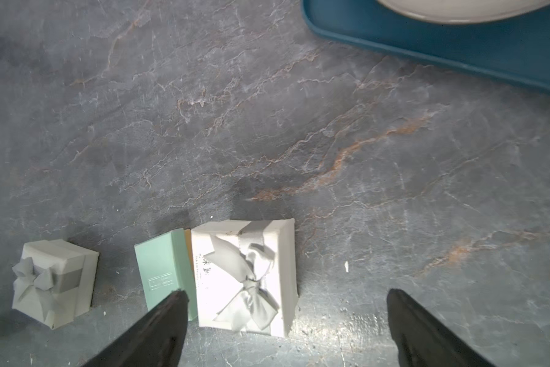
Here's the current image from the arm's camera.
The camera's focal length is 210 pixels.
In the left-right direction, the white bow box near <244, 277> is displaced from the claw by 3.3 centimeters to the left.
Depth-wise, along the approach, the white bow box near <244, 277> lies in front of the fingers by 4.2 centimeters.
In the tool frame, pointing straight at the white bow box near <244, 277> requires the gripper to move down.
